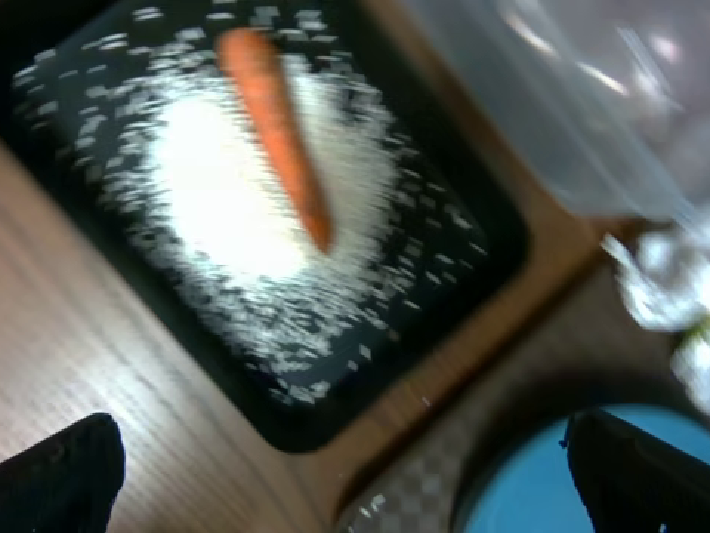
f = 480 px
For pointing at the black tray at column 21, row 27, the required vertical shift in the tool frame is up.
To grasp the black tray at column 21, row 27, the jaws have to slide left.
